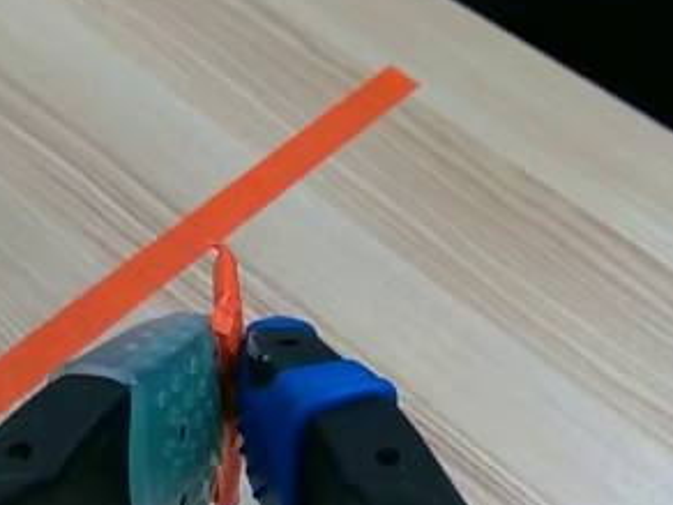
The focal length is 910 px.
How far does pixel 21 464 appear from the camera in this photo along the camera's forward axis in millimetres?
82

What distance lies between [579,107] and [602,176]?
4.4cm

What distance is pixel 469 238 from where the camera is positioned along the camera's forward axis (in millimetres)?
399

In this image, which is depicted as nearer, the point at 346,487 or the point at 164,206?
the point at 346,487

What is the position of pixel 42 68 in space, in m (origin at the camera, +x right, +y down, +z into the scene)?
(-0.143, -0.089, 0.443)

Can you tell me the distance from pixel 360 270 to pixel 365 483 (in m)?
0.302

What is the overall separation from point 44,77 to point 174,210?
0.105 metres

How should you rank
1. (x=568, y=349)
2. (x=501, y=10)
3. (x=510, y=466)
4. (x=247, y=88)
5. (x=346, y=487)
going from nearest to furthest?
(x=346, y=487), (x=510, y=466), (x=568, y=349), (x=247, y=88), (x=501, y=10)

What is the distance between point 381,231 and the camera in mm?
398

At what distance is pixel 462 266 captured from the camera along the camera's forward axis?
390mm

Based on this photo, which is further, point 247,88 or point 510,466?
point 247,88

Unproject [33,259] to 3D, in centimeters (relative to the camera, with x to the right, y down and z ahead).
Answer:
(-12.7, 0.3, 37.5)

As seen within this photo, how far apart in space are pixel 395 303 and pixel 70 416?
11.41 inches

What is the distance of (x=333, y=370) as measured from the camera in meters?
0.104

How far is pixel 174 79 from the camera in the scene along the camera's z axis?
444 millimetres

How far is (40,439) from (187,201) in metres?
0.317

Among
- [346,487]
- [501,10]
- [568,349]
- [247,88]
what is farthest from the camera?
[501,10]

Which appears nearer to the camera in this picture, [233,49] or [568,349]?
[568,349]

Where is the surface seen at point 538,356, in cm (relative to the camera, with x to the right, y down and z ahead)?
(8.2, 4.2, 36.6)

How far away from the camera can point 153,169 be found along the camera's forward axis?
40.9 cm

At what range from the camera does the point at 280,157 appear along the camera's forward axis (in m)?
0.418

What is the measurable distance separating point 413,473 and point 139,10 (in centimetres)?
42.8

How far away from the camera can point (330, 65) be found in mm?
457
